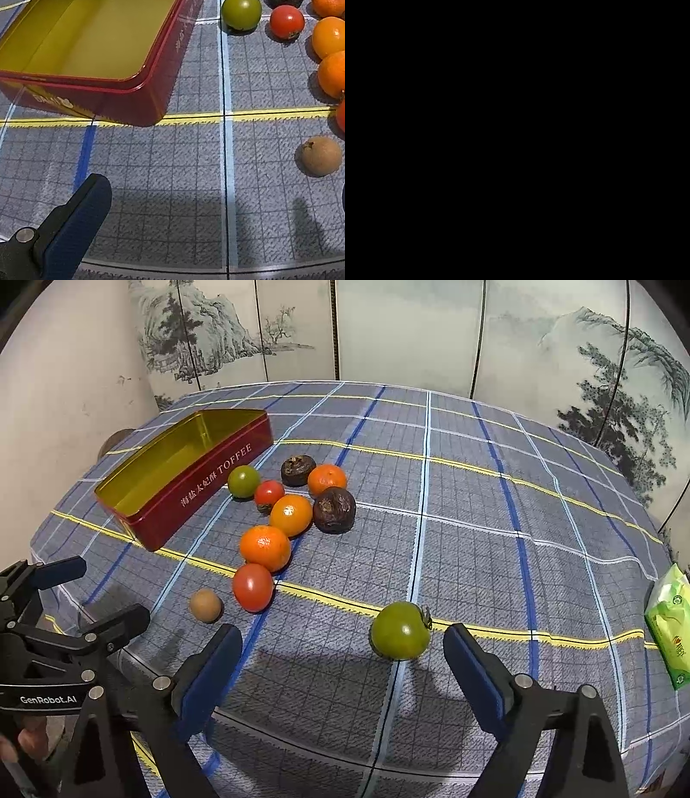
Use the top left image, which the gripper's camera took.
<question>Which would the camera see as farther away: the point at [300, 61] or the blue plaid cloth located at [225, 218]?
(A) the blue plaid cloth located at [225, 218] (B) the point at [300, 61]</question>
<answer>B</answer>
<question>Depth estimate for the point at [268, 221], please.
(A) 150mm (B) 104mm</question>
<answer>A</answer>
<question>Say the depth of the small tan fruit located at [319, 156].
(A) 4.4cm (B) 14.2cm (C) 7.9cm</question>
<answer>B</answer>
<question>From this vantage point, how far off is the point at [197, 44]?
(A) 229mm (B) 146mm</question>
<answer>A</answer>
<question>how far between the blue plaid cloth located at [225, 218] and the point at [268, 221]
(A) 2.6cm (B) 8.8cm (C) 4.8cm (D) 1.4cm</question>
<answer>A</answer>
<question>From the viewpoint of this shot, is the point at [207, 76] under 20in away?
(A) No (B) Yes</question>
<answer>B</answer>
